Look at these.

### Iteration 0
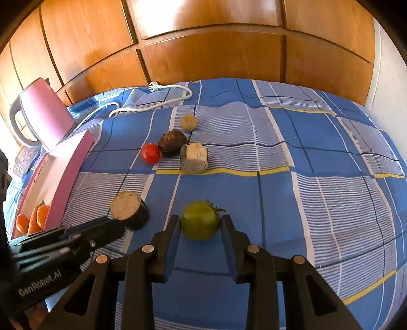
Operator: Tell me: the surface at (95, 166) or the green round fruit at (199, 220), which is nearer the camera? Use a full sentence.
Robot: Of the surface at (95, 166) and the green round fruit at (199, 220), the shallower in depth is the green round fruit at (199, 220).

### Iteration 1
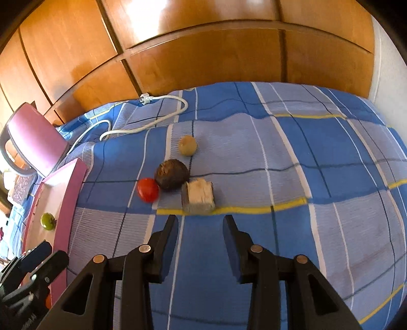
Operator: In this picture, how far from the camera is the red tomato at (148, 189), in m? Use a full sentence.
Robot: The distance between the lens and the red tomato at (148, 189) is 0.170 m.
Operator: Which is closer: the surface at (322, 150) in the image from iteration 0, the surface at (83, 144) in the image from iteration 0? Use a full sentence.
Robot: Comparing how far the surface at (322, 150) in the image from iteration 0 and the surface at (83, 144) in the image from iteration 0 are from the camera, the nearer is the surface at (322, 150) in the image from iteration 0.
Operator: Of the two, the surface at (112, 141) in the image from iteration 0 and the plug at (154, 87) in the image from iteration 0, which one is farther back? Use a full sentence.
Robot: Of the surface at (112, 141) in the image from iteration 0 and the plug at (154, 87) in the image from iteration 0, the one sitting further away is the plug at (154, 87) in the image from iteration 0.
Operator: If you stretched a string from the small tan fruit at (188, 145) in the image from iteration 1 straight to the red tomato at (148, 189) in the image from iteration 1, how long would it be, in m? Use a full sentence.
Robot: distance from the small tan fruit at (188, 145) in the image from iteration 1 to the red tomato at (148, 189) in the image from iteration 1 is roughly 0.077 m
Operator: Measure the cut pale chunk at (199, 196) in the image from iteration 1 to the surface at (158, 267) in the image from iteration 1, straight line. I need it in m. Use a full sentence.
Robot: From the cut pale chunk at (199, 196) in the image from iteration 1 to the surface at (158, 267) in the image from iteration 1 it is 0.082 m.
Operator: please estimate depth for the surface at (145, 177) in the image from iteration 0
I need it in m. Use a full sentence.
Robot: From the look of it, the surface at (145, 177) in the image from iteration 0 is 0.192 m from the camera.
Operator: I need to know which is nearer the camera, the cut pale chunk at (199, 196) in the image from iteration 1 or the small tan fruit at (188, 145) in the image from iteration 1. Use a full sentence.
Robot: Of the cut pale chunk at (199, 196) in the image from iteration 1 and the small tan fruit at (188, 145) in the image from iteration 1, the lower depth value goes to the cut pale chunk.
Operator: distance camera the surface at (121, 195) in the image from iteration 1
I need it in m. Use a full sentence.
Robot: The distance between the lens and the surface at (121, 195) in the image from iteration 1 is 0.197 m.
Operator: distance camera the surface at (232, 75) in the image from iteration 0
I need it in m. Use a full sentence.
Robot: The surface at (232, 75) in the image from iteration 0 has a depth from the camera of 0.353 m.
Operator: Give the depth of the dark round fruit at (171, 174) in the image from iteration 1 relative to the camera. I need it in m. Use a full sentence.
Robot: The dark round fruit at (171, 174) in the image from iteration 1 lies at roughly 0.172 m from the camera.
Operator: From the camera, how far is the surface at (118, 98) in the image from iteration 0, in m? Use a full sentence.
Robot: The surface at (118, 98) in the image from iteration 0 lies at roughly 0.391 m from the camera.
